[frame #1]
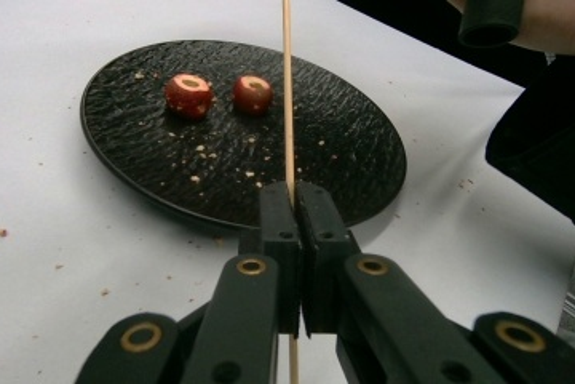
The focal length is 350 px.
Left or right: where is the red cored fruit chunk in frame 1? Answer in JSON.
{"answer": "left"}
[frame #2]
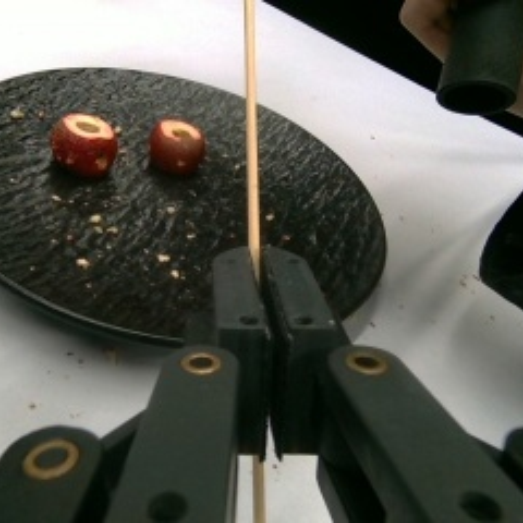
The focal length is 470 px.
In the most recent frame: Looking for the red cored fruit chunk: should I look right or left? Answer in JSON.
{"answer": "left"}
